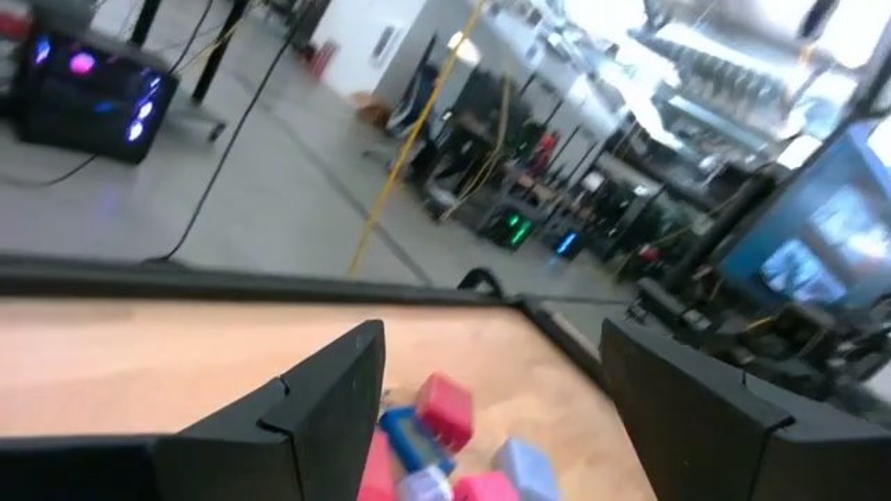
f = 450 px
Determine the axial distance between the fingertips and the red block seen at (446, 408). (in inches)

8.7

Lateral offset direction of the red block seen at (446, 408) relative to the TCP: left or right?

left

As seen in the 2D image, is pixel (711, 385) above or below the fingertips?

below

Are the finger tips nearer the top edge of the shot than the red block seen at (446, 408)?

yes

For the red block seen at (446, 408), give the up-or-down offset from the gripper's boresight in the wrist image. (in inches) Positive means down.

7.8

